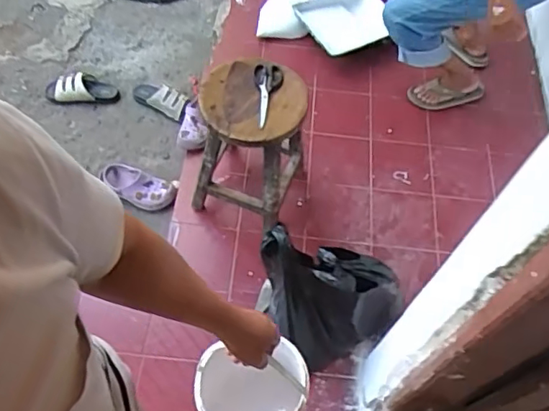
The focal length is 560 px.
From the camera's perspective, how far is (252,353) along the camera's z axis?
29.43 inches

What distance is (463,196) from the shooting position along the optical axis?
190.3 cm

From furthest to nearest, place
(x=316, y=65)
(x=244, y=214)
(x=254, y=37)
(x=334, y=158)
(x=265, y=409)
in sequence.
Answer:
(x=254, y=37) > (x=316, y=65) > (x=334, y=158) > (x=244, y=214) > (x=265, y=409)

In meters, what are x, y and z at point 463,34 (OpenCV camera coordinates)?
(0.772, -0.700, 2.297)

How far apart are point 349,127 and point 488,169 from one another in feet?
1.683

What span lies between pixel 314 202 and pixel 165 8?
145.1 centimetres

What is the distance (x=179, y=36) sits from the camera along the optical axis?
2540 millimetres

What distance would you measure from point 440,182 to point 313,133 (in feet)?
1.587

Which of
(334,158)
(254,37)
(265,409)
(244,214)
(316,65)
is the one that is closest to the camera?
(265,409)

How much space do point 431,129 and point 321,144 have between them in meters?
0.419

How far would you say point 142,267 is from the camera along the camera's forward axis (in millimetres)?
572

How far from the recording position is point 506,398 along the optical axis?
986mm

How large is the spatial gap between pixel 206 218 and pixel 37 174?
5.054ft

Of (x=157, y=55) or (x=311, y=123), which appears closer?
(x=311, y=123)

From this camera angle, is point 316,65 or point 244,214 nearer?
point 244,214

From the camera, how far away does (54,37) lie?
262.3 cm

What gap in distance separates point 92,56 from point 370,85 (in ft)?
4.041

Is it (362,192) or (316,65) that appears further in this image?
(316,65)

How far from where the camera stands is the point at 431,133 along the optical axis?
209.3cm

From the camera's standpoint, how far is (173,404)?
4.870ft

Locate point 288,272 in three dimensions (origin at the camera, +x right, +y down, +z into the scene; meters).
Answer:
(0.035, 0.166, 1.387)

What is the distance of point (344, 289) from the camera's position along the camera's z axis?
1283 millimetres

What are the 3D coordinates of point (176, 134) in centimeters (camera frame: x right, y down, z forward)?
(-36.4, -26.6, 209.4)
